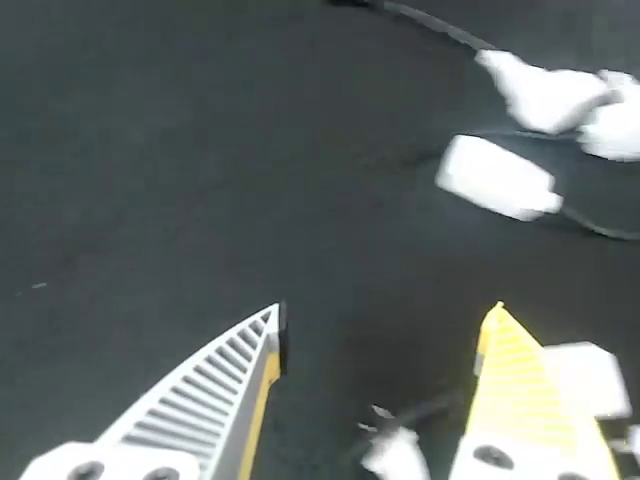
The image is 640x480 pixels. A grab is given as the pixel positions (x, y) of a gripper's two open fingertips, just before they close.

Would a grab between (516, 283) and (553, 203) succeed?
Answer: No

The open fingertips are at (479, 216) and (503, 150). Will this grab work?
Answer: Yes

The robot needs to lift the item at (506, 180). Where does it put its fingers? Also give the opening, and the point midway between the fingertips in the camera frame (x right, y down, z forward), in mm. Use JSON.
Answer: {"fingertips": [[480, 226], [521, 154]], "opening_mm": 59, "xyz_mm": [112, -26, 266]}

